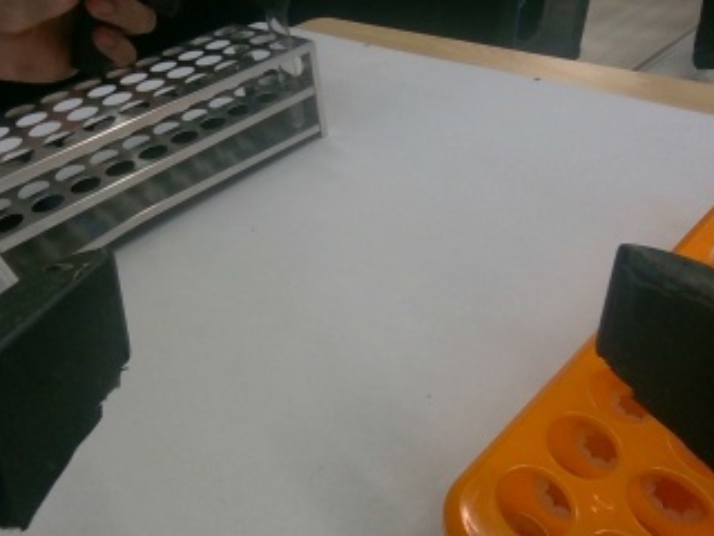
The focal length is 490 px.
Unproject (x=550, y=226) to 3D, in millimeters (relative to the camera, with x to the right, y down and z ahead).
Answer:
(108, -23, 279)

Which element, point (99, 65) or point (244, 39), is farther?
point (244, 39)

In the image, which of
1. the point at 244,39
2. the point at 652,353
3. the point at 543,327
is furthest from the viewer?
the point at 244,39

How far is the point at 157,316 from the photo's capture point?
0.253 meters

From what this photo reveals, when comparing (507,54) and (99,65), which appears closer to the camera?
(99,65)

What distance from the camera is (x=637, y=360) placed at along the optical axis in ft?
0.266

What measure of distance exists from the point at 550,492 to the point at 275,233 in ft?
0.695

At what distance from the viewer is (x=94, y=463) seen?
0.193m

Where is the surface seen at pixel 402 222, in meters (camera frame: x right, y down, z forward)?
(0.027, -0.027, 0.294)

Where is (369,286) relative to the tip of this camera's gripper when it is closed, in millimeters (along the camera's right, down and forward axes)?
(4, 3, 143)

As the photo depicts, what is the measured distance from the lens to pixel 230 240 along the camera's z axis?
296 mm

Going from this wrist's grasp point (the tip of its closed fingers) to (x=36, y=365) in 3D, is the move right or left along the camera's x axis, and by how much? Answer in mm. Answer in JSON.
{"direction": "left", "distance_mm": 44}

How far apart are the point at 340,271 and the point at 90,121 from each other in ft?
0.558

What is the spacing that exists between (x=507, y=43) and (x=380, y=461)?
1.591 m

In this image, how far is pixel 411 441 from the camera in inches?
7.50

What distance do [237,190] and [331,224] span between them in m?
0.082

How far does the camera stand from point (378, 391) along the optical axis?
20.8 centimetres

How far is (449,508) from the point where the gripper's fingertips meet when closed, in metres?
0.062

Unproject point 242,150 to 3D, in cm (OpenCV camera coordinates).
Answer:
(-8.1, -8.2, 33.7)

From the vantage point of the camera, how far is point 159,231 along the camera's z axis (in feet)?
1.015

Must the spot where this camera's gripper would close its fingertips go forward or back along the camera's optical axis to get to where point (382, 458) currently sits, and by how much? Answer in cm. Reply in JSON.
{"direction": "forward", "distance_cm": 7.3}

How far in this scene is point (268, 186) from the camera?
33.6 centimetres

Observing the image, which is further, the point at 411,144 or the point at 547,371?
the point at 411,144

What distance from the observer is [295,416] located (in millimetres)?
202

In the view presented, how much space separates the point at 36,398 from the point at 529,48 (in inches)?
71.88

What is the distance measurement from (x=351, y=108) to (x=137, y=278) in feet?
0.765

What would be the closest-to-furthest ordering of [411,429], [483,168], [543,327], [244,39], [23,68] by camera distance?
[411,429] < [543,327] < [23,68] < [483,168] < [244,39]
